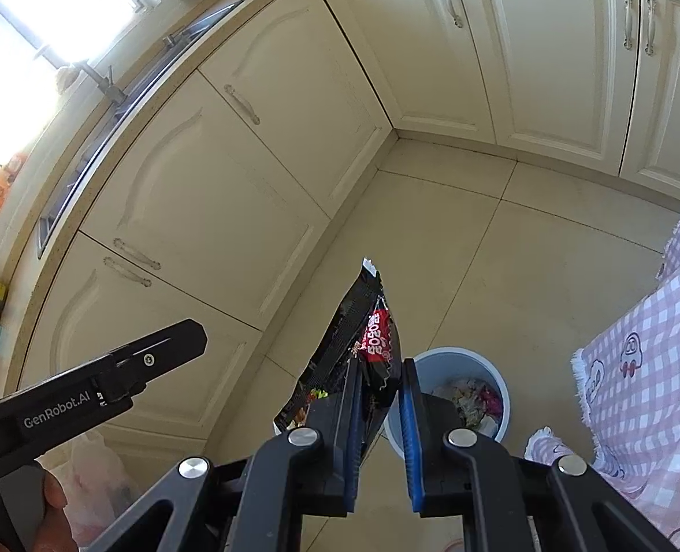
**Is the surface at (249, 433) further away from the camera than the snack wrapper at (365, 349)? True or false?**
true

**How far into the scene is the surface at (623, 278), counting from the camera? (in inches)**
Its depth is about 28.8 inches.

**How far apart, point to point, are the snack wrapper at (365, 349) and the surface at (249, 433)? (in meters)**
Around 1.124 meters, point to point.

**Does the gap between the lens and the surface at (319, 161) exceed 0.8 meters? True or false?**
true

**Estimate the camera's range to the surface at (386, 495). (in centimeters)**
It's about 79.9 centimeters away.

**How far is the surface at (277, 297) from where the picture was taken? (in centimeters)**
I'd estimate 109.8 centimeters.

